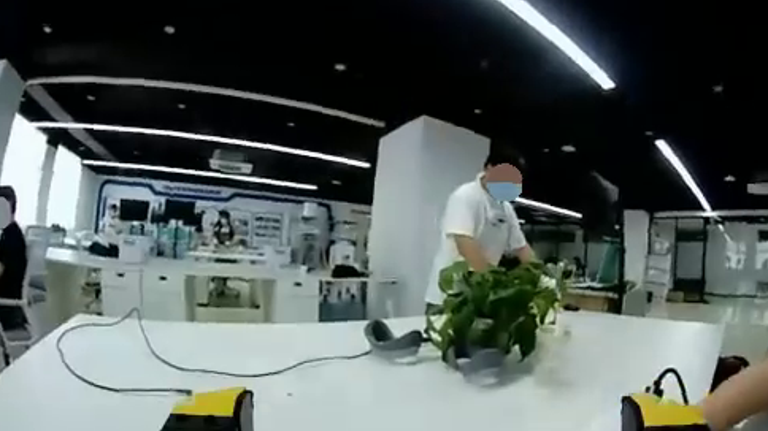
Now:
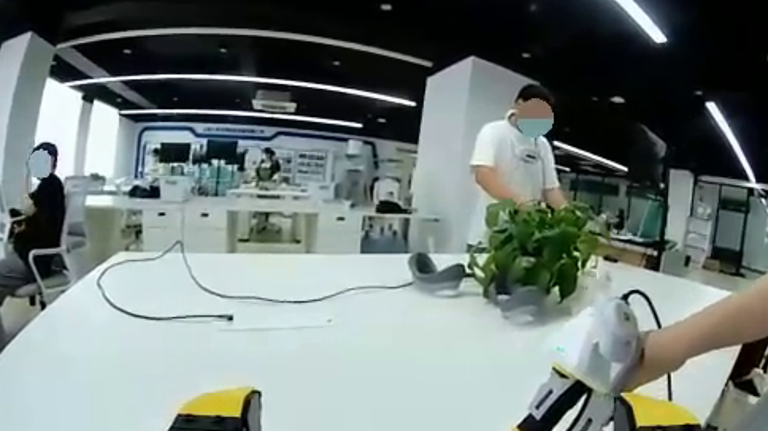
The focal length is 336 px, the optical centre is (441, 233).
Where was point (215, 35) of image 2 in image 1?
[175, 90]
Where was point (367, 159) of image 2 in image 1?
[322, 221]
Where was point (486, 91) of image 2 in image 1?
[438, 150]
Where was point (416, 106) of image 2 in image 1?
[370, 168]
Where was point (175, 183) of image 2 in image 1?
[133, 243]
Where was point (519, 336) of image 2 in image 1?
[481, 399]
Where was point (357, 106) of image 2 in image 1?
[312, 168]
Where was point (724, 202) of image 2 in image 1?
[681, 234]
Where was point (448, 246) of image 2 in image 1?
[406, 309]
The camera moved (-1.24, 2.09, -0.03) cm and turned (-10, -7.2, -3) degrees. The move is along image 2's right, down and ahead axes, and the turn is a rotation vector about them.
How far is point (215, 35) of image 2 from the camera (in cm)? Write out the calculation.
In image 1: (175, 90)
Lens distortion: too large to triangulate
Estimated depth ~ 257.0 cm
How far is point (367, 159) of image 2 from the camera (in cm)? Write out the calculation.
In image 1: (322, 221)
Lens distortion: small
With the camera's turn undone = (322, 221) rotated by (10, 7.2, 3) degrees = (368, 158)
Parallax in x = 368 - 367 = 1 px, too small to triangulate
Estimated depth ~ 448.7 cm
